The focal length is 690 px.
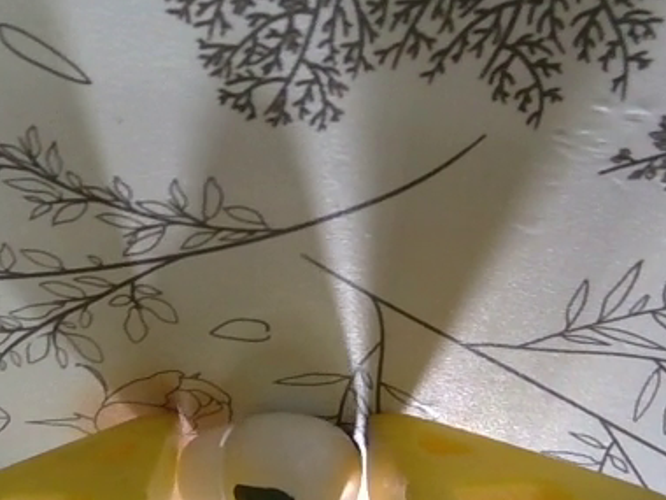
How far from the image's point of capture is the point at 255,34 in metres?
0.06

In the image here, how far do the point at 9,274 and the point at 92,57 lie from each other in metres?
0.03

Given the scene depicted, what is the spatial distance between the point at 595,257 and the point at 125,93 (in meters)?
0.05

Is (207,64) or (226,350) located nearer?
(207,64)

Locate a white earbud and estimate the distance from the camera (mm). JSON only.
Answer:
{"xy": [272, 474], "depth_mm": 86}

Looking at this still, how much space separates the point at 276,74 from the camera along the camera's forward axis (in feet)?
0.20

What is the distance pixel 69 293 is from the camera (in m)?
0.08

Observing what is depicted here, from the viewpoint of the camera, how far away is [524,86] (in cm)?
6.3

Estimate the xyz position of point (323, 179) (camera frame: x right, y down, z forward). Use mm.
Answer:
(-1, -7, 68)

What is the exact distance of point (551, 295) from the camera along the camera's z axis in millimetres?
80

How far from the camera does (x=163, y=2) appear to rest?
0.06 meters

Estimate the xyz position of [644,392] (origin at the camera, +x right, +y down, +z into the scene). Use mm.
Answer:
(39, 18, 92)

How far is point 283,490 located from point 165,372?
0.066 ft

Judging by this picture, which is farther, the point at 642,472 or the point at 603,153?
the point at 642,472

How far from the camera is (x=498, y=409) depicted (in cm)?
9.3

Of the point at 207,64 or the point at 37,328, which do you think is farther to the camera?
the point at 37,328

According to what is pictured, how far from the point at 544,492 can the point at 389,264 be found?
0.03 m

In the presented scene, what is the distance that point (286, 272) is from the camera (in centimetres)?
7.6
